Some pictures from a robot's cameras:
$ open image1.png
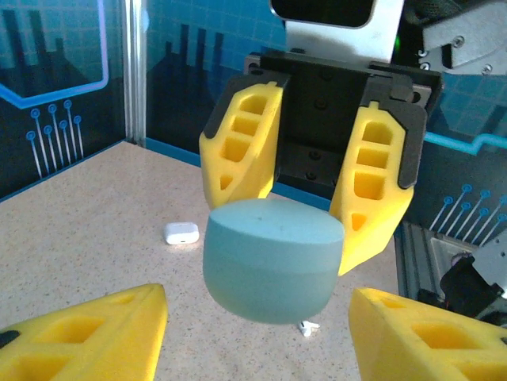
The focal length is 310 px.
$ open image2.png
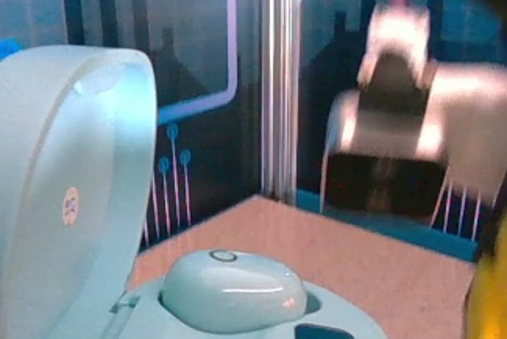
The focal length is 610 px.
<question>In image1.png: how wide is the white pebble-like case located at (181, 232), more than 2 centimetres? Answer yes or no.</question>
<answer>Yes.</answer>
